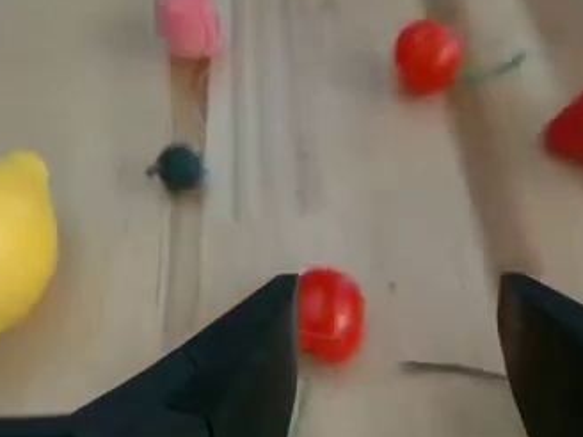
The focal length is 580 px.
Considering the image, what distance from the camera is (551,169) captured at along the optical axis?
0.630ft

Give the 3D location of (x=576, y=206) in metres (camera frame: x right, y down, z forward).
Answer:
(0.095, -0.004, 0.184)

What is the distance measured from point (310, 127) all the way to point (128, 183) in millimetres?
65

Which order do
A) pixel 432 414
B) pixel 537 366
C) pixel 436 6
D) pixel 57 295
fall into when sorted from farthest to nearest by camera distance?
1. pixel 436 6
2. pixel 57 295
3. pixel 432 414
4. pixel 537 366

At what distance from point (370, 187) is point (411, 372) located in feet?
0.21

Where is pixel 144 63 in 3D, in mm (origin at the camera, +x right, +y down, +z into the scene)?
(-56, -60, 227)

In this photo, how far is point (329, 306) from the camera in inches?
5.98

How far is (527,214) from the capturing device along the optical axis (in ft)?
0.60

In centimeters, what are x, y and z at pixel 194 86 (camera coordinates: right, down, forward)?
(-3.6, -5.0, 22.0)

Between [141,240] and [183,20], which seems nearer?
[141,240]

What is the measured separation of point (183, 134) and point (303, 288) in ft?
0.27

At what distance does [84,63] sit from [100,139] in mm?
40

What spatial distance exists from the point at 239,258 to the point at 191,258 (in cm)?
1.5

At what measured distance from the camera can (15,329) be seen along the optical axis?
17.3 cm

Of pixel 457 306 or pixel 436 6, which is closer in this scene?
pixel 457 306

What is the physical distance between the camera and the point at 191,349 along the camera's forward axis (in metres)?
0.08

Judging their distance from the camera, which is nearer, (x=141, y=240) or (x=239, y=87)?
(x=141, y=240)

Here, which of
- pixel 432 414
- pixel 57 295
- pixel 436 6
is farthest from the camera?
pixel 436 6

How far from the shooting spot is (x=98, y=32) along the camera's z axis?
0.779 ft

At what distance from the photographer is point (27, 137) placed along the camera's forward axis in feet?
0.69

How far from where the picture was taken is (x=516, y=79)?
0.21 m

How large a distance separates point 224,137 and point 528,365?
0.469ft

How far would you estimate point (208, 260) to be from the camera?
0.18 metres
